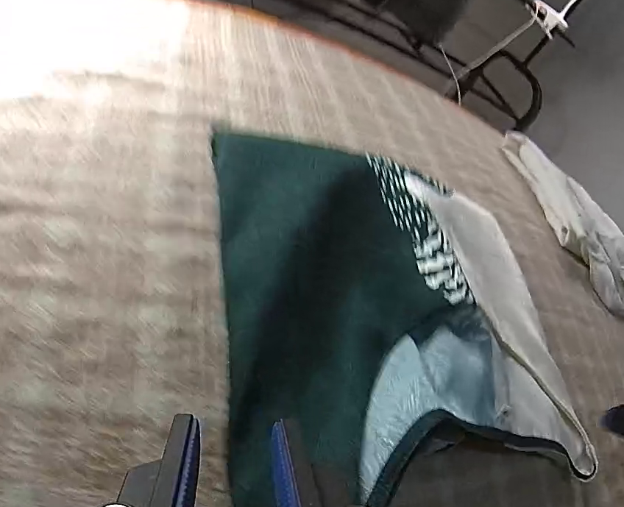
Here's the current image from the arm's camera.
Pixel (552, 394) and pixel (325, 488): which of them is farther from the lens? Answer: pixel (552, 394)
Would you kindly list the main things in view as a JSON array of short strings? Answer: ["dark green and white cloth item", "whitish cloth at the right", "beige patterned surface", "two gripper fingers", "dark metal frame in the background"]
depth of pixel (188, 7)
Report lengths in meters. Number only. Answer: 0.400
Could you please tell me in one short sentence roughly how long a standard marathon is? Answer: A standard marathon is about 42.2 kilometres long.
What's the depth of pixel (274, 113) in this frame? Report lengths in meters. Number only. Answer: 0.324
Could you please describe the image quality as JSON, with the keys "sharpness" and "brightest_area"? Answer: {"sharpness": "somewhat blurry", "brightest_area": "top left"}
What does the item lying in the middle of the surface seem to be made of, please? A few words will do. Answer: Fabric or cloth
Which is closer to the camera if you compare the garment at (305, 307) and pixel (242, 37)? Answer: garment at (305, 307)
